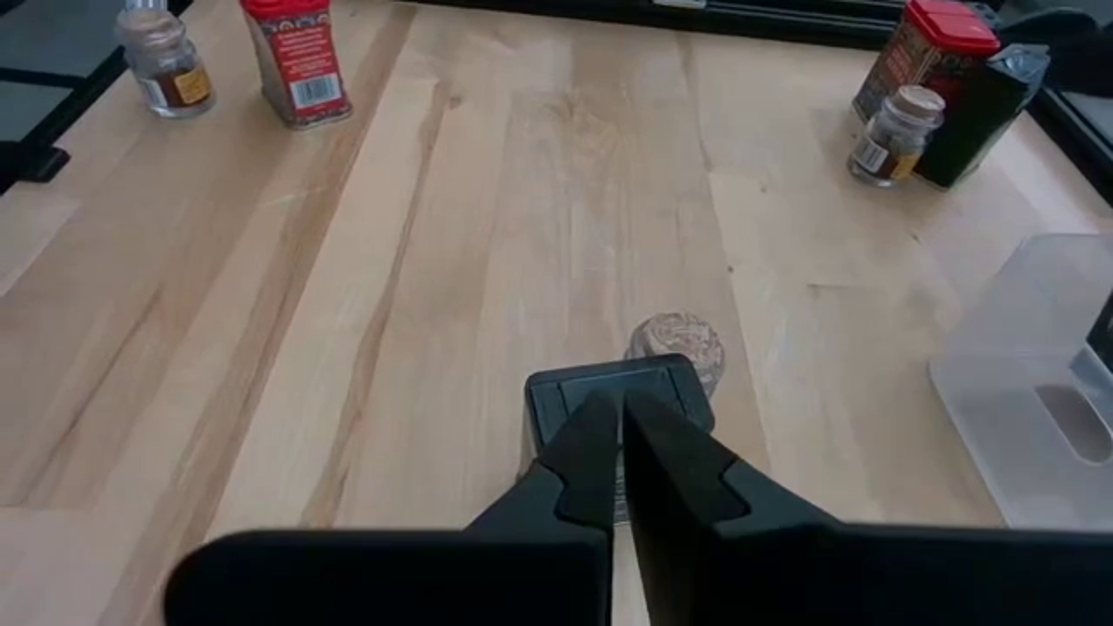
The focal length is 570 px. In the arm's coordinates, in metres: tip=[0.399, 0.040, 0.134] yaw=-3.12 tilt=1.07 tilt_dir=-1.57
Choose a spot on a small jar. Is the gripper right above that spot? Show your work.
Small jar: at (160, 53)
Going straight down, the gripper lands at: (569, 602)
Error right in the picture ≈ -0.259 m
Error up in the picture ≈ 0.294 m
Picture right, in the arm's axes = (cos(yaw), sin(yaw)) = (cos(-3.12), sin(-3.12)) = (-1.000, -0.022)
Picture up, in the arm's axes = (-sin(yaw), cos(yaw)) = (0.022, -1.000)
Move = error right × picture right + error up × picture up = -0.259 × (-1.000, -0.022) + 0.294 × (0.022, -1.000) = (0.265, -0.288) m
Target = tip + move = (0.399, 0.040) + (0.265, -0.288) = (0.664, -0.248) m
Distance to move = √(0.265² + (-0.288)²) = 0.391 m
Lined up (within 0.02 m)? 0.391 ≥ 0.02, so no
